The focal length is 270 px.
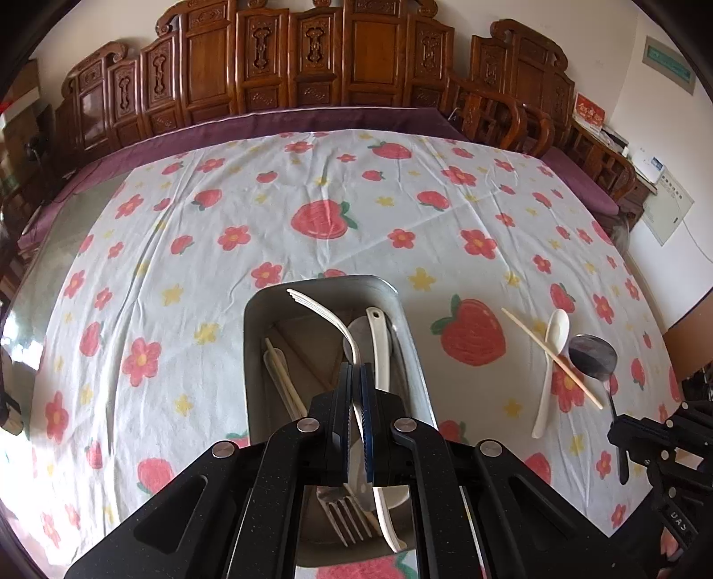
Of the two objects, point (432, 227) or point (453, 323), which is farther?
point (432, 227)

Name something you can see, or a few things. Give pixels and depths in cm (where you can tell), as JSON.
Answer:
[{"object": "white plastic fork", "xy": [327, 314]}, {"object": "open grey metal bin", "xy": [252, 347], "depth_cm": 20.3}]

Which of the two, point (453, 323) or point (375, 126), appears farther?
point (375, 126)

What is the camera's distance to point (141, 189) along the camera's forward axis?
0.38 metres

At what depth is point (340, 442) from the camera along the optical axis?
0.07 m

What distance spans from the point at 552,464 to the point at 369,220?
36.0cm

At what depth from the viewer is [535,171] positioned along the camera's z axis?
52.2cm

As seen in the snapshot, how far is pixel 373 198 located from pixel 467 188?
180mm

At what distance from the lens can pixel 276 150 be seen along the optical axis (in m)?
0.45

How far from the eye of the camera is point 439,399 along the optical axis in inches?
8.86

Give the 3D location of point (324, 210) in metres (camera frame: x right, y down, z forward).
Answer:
(-0.042, -0.123, 0.349)

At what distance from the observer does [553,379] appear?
23.7 cm

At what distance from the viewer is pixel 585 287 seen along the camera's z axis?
0.32m

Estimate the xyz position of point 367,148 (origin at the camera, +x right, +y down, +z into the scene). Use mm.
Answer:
(22, -295, 463)

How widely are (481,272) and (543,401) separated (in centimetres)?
17.0

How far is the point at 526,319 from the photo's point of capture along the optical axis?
0.28m

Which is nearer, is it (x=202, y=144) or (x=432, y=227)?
(x=432, y=227)

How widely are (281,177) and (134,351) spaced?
326mm
